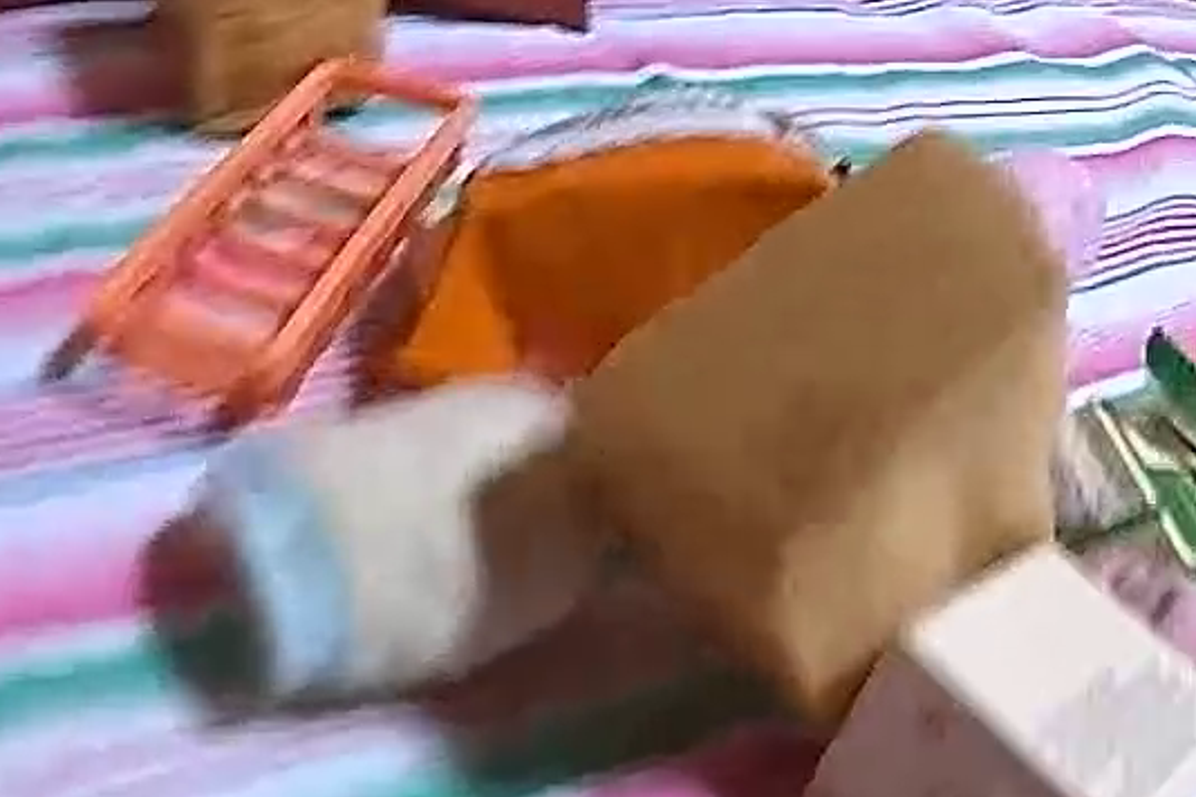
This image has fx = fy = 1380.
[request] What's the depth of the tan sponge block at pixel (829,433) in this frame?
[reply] Roughly 20 centimeters.
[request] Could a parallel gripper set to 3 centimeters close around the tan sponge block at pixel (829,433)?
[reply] No.
